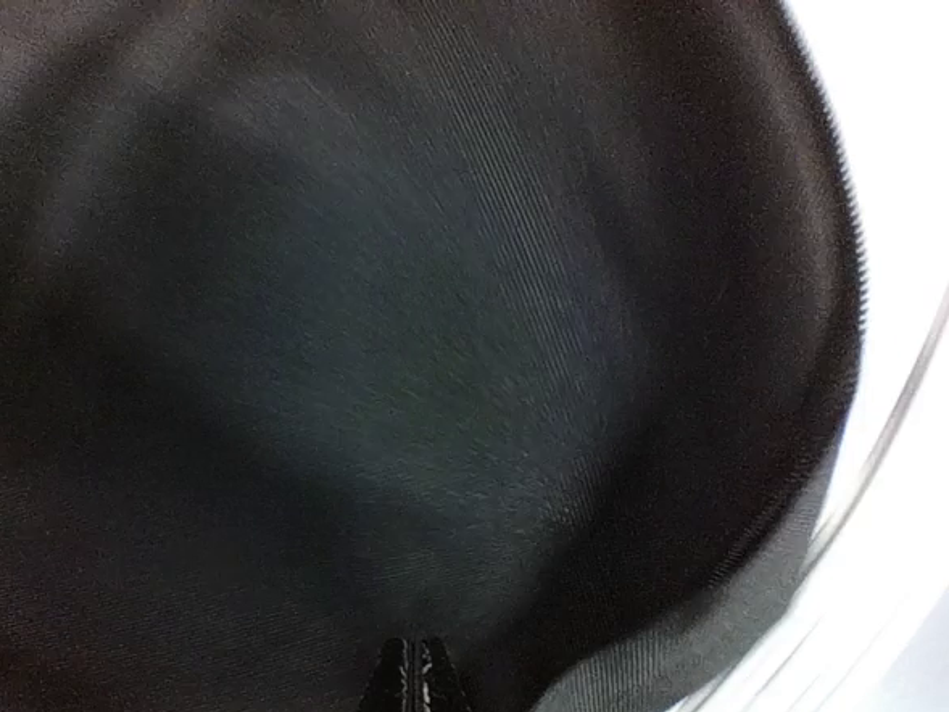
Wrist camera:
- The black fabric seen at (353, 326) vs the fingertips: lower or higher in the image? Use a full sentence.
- The black fabric seen at (353, 326) is higher in the image.
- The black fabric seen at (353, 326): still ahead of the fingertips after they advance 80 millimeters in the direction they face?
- No.
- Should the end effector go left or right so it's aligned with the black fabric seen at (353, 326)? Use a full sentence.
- To center on the black fabric seen at (353, 326), the arm must translate left.
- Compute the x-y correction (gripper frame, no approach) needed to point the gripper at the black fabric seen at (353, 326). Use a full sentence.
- The sideways and vertical offset from the gripper's axis to the black fabric seen at (353, 326) is 14 millimeters to the left and 49 millimeters up.
